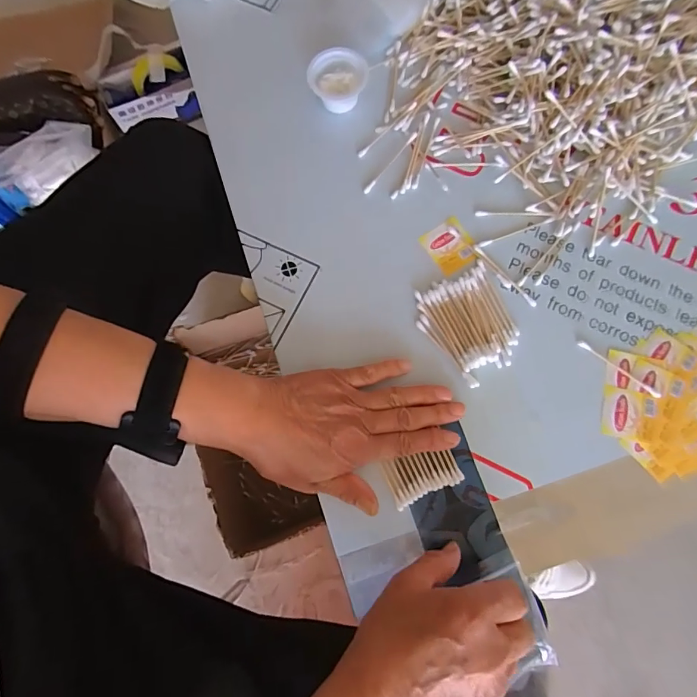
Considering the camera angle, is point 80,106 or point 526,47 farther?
point 80,106

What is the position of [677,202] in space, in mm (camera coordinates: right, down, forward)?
(288, -128, 389)

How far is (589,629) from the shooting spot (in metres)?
0.719

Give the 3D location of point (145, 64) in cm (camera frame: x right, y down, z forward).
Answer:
(-38.2, -53.6, 83.6)

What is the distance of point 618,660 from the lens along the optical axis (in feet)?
2.306

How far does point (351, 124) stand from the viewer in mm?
453

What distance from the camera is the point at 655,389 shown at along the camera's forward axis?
0.353m

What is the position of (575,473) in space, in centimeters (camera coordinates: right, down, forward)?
(17.7, 9.8, 34.7)

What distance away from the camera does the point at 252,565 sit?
74.7cm

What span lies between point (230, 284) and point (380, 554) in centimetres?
61.5

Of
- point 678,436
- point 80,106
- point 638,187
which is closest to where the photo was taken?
point 678,436

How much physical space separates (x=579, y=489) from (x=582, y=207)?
238mm

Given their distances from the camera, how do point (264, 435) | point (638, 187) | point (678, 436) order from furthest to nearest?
point (638, 187)
point (678, 436)
point (264, 435)

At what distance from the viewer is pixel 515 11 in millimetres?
391

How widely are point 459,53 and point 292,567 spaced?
751 mm

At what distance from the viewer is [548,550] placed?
335 millimetres

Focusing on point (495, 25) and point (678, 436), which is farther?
point (495, 25)

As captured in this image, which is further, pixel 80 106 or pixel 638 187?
pixel 80 106

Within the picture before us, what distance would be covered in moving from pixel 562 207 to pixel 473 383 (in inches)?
6.92

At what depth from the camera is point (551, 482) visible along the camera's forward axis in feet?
1.136

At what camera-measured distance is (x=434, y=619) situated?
0.256m

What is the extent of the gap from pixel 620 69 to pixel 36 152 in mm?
791

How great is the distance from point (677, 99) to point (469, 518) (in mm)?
388
